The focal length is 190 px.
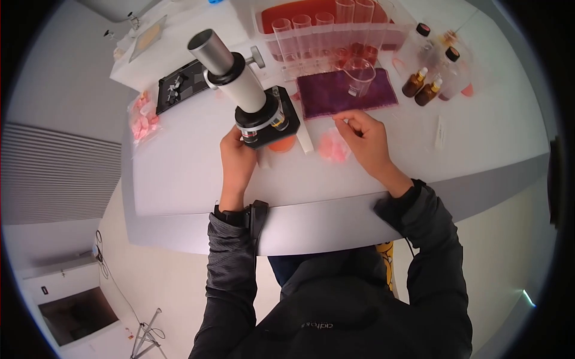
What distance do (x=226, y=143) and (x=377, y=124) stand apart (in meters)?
0.237

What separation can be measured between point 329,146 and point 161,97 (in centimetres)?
49.9

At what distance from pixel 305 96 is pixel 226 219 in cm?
27.8

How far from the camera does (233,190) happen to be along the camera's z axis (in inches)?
11.21

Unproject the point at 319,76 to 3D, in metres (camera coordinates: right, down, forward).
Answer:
(0.079, -0.219, 0.334)

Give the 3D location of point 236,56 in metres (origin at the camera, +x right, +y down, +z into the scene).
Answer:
(-0.041, -0.115, 0.136)

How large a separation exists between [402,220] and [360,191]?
9.8 cm

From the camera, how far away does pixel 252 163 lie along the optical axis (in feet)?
0.960

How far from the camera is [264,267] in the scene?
609mm

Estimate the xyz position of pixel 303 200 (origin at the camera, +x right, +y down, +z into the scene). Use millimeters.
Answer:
(39, 33, 335)

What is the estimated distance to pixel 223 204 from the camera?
297mm

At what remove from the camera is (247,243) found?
1.046 ft

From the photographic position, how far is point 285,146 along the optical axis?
1.177 feet

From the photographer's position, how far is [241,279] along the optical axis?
1.035ft

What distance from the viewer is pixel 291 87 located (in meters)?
0.358

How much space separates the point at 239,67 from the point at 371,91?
299 millimetres

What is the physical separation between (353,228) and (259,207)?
26.3 cm

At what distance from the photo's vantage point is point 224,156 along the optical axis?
0.928 feet
